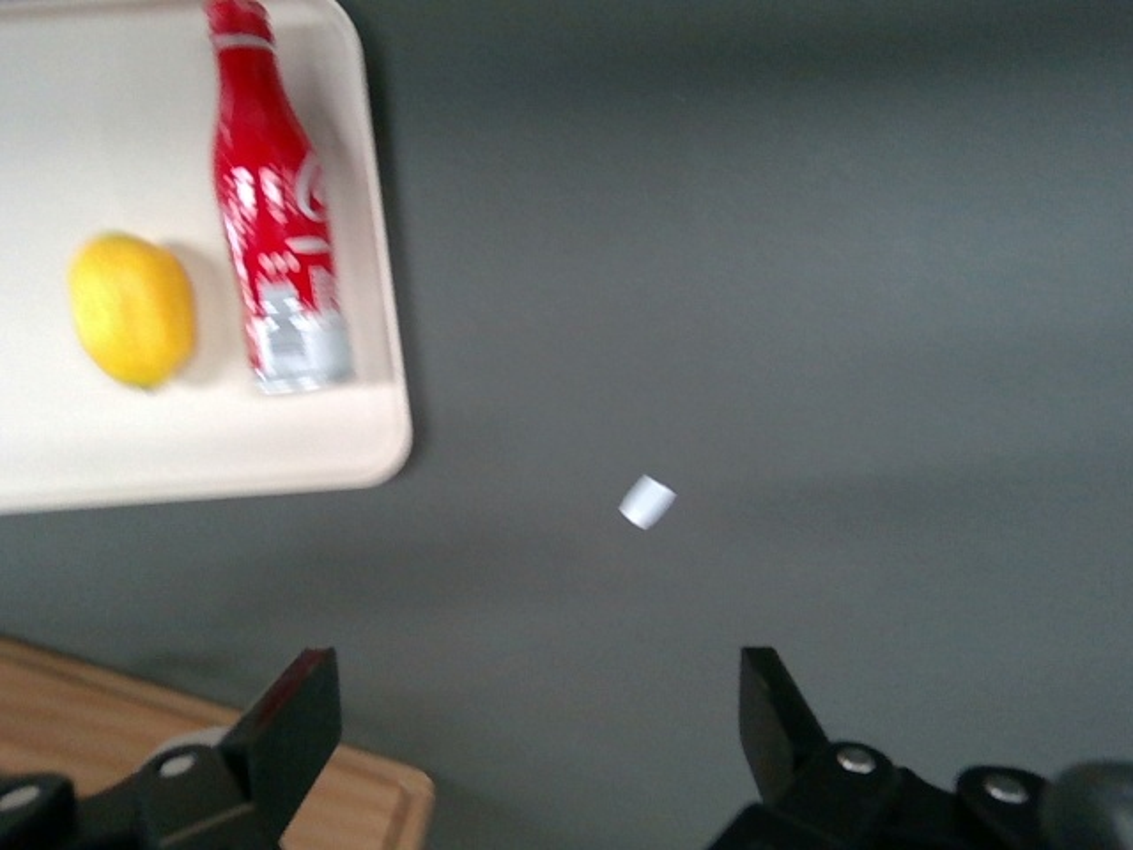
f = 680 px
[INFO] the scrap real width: 2.7 centimetres.
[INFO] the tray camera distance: 40.6 centimetres.
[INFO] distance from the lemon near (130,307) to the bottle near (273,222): 8.5 centimetres.
